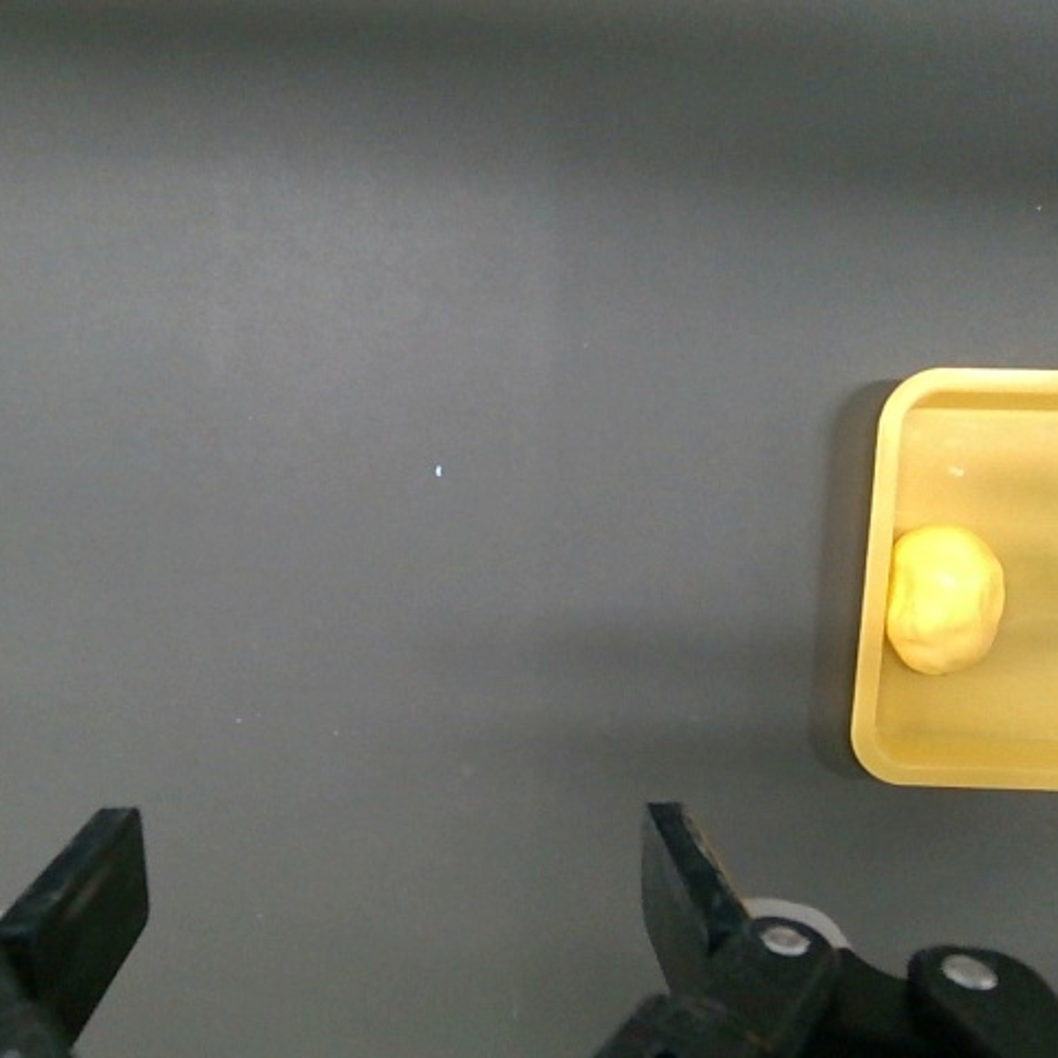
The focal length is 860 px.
What length does the lumpy yellow potato seen at 944,571 have, in metres? Answer in JSON.

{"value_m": 0.092}

Now find how far the lumpy yellow potato seen at 944,571 is from the tray seen at 1023,457. Give it in metres. Answer in JSON.

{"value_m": 0.100}

